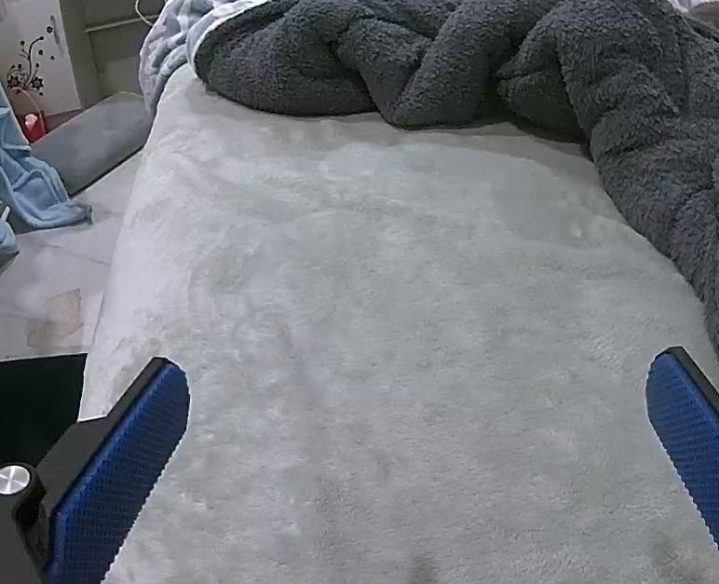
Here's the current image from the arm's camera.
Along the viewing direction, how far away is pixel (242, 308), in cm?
37.1 cm
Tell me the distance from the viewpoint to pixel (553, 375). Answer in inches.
12.0 in
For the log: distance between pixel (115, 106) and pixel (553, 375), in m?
1.705 m
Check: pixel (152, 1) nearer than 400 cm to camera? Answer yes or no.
yes
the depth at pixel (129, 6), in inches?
67.5 in
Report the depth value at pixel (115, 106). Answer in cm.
162.7 cm
